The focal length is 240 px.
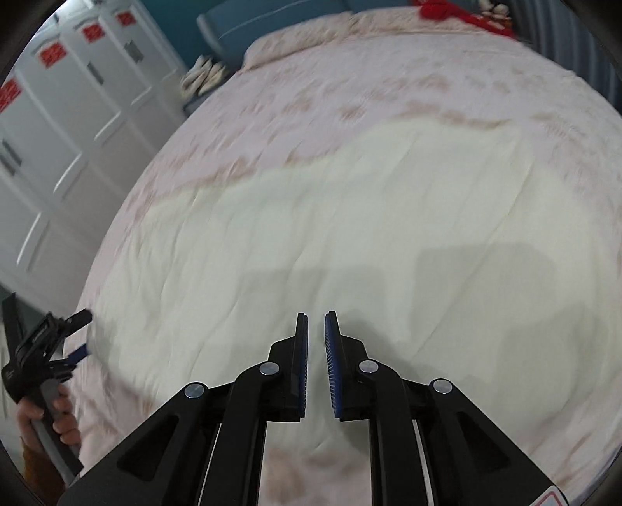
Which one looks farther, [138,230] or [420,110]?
[138,230]

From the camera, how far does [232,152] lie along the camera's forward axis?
43.1 centimetres

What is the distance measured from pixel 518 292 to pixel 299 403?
18.6cm

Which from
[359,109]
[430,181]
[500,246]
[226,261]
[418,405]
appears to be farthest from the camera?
[359,109]

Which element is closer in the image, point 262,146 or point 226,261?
point 226,261

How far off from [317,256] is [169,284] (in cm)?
21.5

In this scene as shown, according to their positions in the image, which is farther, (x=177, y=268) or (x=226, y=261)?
(x=177, y=268)

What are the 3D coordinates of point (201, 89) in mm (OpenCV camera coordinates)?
(-841, -1312, 1344)

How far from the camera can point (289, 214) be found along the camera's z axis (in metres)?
0.258

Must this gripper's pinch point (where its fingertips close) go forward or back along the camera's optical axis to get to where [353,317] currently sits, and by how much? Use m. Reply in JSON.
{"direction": "forward", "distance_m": 0.053}

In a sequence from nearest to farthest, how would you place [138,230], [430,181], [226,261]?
[430,181]
[226,261]
[138,230]

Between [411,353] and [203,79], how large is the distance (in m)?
2.042

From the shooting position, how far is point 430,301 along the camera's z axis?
16.7 centimetres

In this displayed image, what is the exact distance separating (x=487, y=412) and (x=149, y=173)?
0.902 m

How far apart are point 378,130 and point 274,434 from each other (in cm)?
37.5

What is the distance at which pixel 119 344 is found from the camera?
27.0cm

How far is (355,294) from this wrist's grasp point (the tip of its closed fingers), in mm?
72

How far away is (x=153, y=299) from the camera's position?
292 mm

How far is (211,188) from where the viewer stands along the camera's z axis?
1.257 feet

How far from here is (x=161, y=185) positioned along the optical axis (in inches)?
19.81

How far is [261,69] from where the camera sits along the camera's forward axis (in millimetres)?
928

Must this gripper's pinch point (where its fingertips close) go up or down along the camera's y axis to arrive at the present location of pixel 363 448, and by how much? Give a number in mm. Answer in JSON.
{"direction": "down", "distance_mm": 95}

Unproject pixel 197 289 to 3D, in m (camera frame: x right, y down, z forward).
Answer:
(-0.135, 0.031, 0.260)

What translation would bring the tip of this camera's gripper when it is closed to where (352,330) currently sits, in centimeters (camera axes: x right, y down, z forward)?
(2.9, 1.6, 4.8)

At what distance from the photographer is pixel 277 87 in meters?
0.603

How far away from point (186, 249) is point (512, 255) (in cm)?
38.3

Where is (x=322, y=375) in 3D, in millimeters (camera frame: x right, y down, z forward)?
(7, 85, 167)
